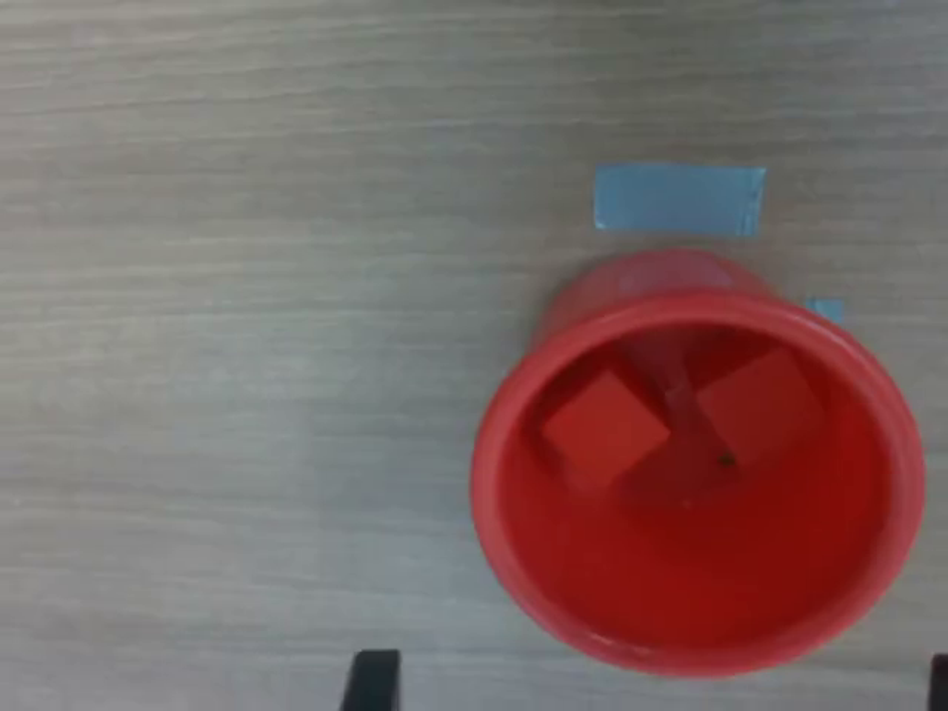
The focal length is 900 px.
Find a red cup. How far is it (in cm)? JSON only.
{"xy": [699, 465], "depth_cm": 26.3}
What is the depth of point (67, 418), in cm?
29.2
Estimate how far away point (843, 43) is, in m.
0.23
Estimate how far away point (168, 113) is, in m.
0.25
